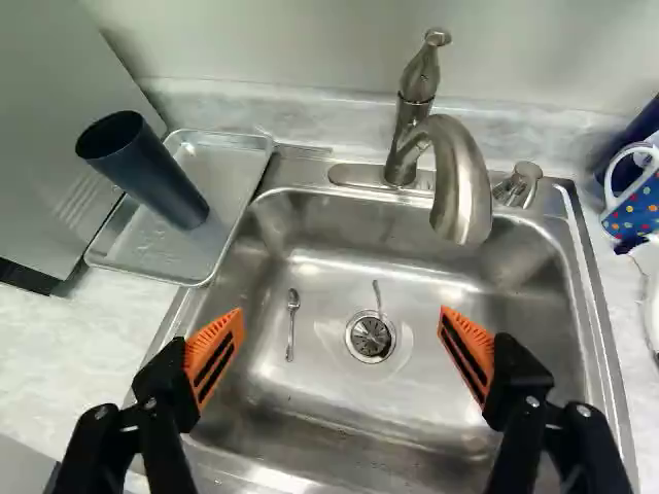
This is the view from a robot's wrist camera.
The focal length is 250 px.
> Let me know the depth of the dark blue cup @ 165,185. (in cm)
35.0 centimeters from the camera.
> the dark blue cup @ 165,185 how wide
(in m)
It measures about 0.081 meters.
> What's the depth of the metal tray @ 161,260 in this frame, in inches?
Looks like 16.1 inches.
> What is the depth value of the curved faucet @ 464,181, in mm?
I'd estimate 201 millimeters.
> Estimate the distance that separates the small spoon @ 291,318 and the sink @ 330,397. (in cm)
It's about 18.2 centimeters.
